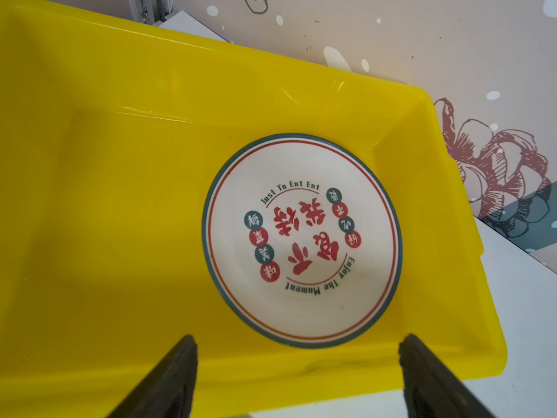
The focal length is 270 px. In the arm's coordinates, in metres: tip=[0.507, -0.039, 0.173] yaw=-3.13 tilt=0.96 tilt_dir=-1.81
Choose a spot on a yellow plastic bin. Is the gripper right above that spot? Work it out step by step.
Yellow plastic bin: pixel (85, 210)
Spot straight below the gripper: (239, 339)
Error right in the picture ≈ -0.136 m
Error up in the picture ≈ 0.092 m
Picture right, in the arm's axes = (cos(yaw), sin(yaw)) = (cos(-3.13), sin(-3.13)) = (-1.000, -0.012)
Picture up, in the arm's axes = (-sin(yaw), cos(yaw)) = (0.012, -1.000)
Move = error right × picture right + error up × picture up = -0.136 × (-1.000, -0.012) + 0.092 × (0.012, -1.000) = (0.137, -0.090) m
Goal = tip + move = (0.507, -0.039) + (0.137, -0.090) = (0.644, -0.129) m
Distance to move = √(0.137² + (-0.090)²) = 0.164 m
Lined up (within 0.02 m)? 0.164 ≥ 0.02, so no
